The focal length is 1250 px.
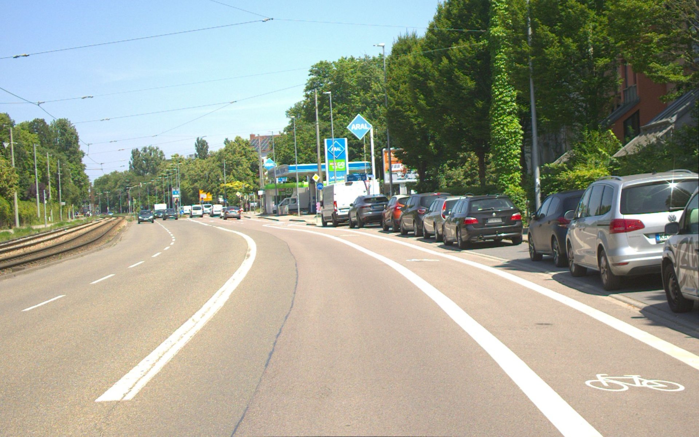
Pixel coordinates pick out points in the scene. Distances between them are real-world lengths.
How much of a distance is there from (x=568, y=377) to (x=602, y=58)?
95.9 feet

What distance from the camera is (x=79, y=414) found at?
9157mm

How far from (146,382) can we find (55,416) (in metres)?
1.53

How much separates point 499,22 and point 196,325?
3641cm

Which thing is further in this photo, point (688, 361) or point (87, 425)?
point (688, 361)

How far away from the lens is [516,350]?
12539mm

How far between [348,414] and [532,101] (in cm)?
4121

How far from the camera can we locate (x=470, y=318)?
15607 millimetres

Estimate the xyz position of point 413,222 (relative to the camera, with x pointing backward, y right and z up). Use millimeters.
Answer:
(-49495, 2615, -327)

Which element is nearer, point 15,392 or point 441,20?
point 15,392

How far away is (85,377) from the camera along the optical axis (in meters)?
11.3

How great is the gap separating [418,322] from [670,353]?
3.60 meters

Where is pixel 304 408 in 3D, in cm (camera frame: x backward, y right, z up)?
(-910, -31, -141)

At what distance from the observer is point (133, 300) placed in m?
20.3

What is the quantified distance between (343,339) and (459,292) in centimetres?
623

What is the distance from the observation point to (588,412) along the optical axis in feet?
30.0

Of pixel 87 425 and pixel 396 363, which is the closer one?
pixel 87 425

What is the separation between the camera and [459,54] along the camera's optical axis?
51.1 m

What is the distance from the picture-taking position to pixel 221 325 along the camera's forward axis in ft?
49.2

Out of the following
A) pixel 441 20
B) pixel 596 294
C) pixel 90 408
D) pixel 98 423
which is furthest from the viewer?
pixel 441 20

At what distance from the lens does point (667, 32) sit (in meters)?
29.9

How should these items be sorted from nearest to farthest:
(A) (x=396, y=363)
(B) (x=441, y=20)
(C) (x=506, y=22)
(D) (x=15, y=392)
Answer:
1. (D) (x=15, y=392)
2. (A) (x=396, y=363)
3. (C) (x=506, y=22)
4. (B) (x=441, y=20)

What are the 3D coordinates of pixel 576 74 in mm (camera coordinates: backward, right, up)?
(-38831, 7151, 4301)
